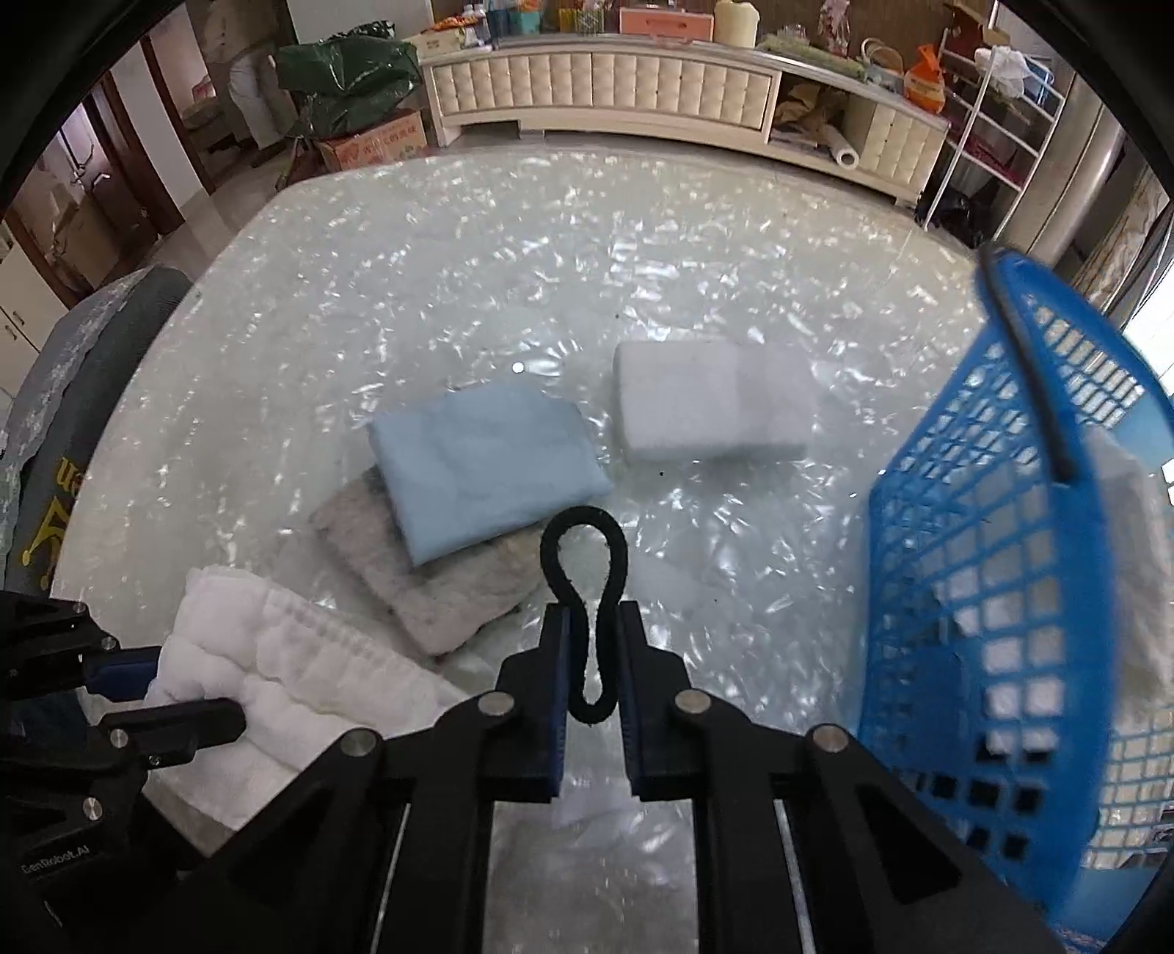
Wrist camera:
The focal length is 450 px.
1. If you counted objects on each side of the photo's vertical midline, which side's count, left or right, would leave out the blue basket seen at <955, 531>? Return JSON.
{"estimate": "left"}
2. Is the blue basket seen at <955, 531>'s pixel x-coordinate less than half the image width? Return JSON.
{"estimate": "no"}
